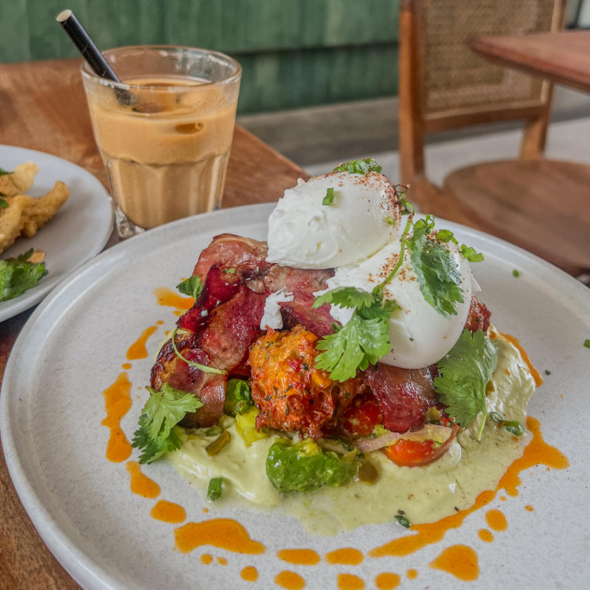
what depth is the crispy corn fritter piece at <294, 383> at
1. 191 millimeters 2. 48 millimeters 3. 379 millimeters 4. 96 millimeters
3
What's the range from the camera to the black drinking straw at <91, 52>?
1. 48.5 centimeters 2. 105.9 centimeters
1
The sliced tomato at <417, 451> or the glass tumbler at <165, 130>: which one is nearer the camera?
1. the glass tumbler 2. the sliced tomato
2
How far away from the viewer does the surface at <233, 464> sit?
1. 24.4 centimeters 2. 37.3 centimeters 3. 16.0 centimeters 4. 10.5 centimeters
2
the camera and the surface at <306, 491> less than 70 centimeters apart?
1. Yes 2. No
1
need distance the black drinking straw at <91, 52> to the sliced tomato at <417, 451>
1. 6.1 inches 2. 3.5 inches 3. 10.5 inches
3
